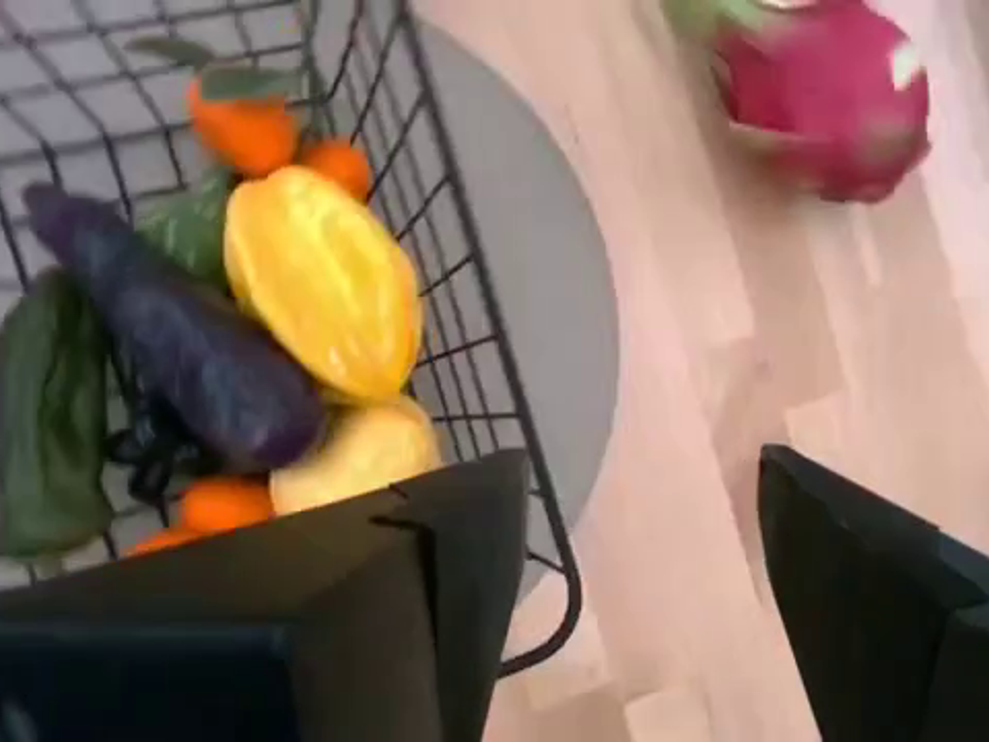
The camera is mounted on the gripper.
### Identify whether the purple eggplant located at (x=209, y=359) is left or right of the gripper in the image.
Left

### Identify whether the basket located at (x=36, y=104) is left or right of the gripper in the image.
Left

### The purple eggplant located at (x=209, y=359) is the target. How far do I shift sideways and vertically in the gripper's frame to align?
Left: 13.7 cm and down: 2.4 cm

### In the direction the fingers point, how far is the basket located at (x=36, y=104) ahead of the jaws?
About 22.8 cm

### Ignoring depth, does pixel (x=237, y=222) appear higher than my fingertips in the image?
Yes

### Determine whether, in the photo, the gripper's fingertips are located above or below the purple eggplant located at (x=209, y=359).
Below

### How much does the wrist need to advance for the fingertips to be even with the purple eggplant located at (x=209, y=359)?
About 13.0 cm

